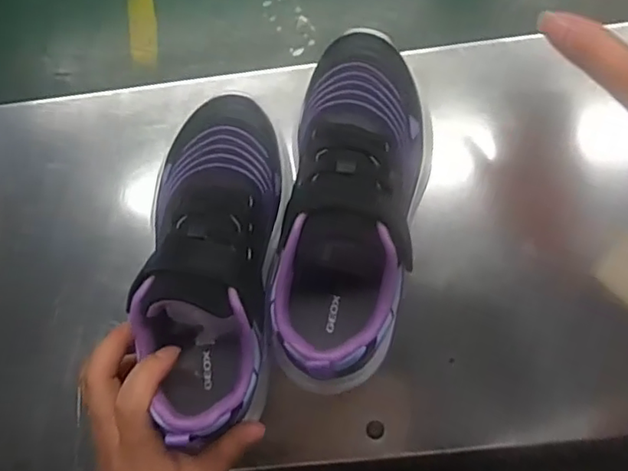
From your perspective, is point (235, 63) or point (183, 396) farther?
point (235, 63)

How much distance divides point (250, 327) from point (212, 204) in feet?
0.245

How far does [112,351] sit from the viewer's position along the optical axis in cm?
33.7

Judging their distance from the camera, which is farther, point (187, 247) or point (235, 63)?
point (235, 63)

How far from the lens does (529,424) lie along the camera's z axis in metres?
0.379

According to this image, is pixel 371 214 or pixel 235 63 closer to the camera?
pixel 371 214

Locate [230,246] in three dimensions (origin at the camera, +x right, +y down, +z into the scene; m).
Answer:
(-0.046, 0.006, 0.331)

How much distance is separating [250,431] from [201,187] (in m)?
0.144

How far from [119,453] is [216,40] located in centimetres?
29.2

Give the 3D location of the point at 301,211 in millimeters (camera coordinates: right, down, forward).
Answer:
(-7, -12, 313)

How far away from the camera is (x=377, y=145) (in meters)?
0.347

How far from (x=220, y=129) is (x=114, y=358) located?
14.9 cm

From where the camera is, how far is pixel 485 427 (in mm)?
389

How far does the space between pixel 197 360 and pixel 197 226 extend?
9.8 centimetres

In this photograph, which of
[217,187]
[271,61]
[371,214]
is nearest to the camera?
[371,214]

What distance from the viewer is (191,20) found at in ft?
1.475

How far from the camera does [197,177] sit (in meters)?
0.362

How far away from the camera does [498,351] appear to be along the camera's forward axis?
395 mm

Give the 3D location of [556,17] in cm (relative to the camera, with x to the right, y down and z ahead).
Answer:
(11.5, -10.4, 29.2)

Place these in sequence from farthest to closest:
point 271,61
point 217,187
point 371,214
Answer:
1. point 271,61
2. point 217,187
3. point 371,214

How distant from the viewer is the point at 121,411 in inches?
12.37

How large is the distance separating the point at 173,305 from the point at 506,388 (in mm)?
217

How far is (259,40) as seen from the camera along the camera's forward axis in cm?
44.4
